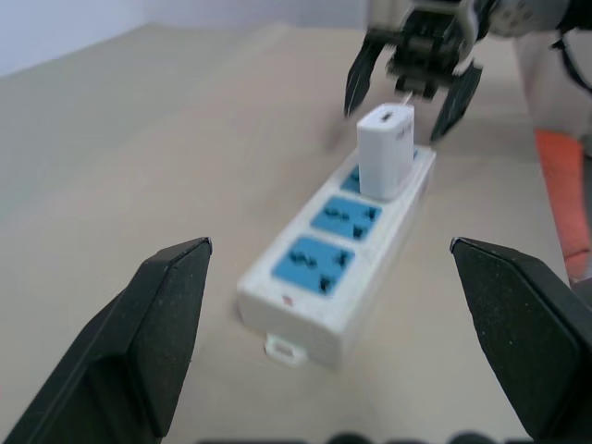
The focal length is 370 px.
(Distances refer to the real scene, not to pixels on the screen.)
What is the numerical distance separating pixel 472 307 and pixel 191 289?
0.231ft

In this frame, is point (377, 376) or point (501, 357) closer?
point (501, 357)

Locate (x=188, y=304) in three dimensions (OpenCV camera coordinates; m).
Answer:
(-0.025, 0.019, 0.085)

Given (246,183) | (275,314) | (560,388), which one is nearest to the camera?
(560,388)

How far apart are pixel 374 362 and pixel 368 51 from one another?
248mm

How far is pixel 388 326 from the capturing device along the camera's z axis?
0.21 meters

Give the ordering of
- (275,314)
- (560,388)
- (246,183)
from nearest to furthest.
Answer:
1. (560,388)
2. (275,314)
3. (246,183)

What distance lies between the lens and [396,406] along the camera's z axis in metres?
0.17

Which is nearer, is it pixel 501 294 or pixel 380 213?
pixel 501 294

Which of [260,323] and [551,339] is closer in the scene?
[551,339]

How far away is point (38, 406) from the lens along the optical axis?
53 millimetres

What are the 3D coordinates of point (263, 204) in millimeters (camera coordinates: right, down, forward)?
(-27, -15, 299)

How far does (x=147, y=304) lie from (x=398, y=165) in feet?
0.64

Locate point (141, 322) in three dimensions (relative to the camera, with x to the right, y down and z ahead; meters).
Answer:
(-0.027, 0.017, 0.062)

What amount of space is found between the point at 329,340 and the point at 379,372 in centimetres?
3.8

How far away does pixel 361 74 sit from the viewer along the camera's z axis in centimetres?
30.8

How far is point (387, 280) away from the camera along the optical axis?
0.24m

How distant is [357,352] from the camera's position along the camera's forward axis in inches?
7.79

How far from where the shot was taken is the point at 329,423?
0.558ft

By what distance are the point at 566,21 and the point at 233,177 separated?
30.9 centimetres

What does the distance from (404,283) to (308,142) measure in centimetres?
18.9

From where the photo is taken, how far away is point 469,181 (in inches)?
12.10

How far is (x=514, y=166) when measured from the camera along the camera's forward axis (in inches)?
12.48
